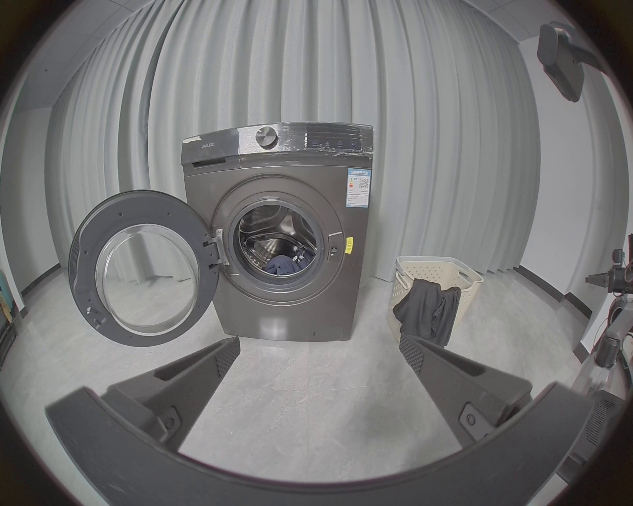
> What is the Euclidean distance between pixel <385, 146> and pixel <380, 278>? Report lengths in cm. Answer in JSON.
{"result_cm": 92.4}
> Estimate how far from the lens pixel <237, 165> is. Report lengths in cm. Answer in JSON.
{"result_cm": 44.1}
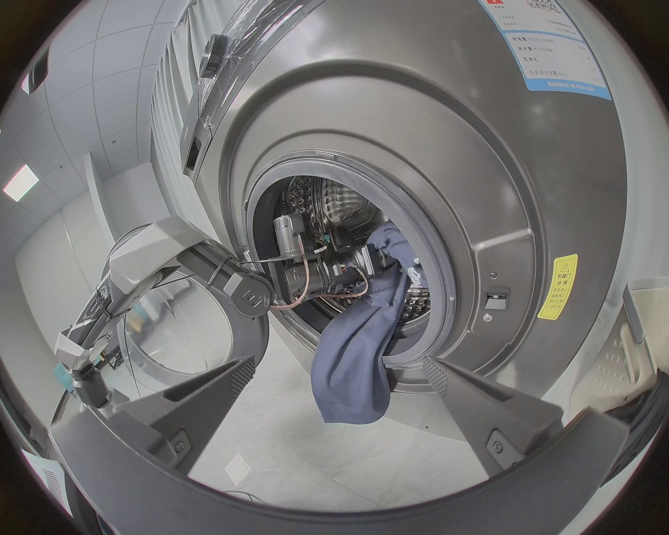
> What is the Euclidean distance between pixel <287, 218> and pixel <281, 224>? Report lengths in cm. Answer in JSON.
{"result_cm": 1.2}
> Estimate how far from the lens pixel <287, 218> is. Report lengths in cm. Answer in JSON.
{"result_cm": 24.0}
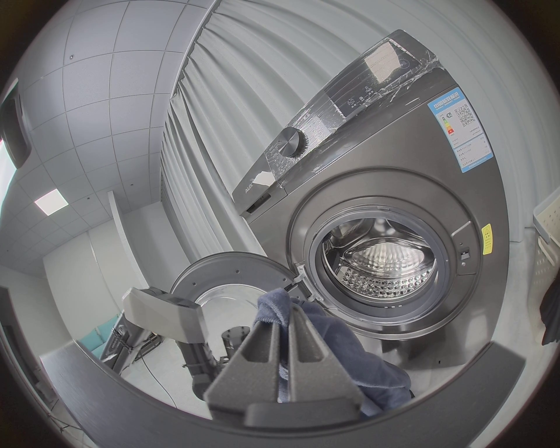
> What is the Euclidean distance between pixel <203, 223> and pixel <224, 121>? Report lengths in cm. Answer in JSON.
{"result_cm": 117.2}
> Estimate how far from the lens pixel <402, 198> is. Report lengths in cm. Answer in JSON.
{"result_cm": 21.4}
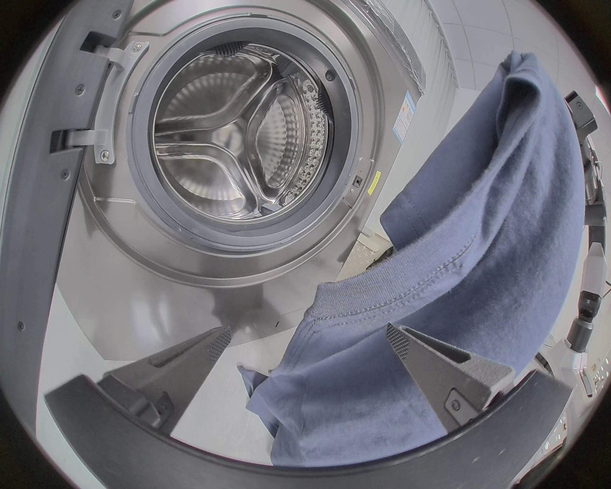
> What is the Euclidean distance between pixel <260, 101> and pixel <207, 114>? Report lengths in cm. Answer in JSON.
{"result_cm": 14.7}
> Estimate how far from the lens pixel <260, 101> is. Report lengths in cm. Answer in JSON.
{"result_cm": 35.9}
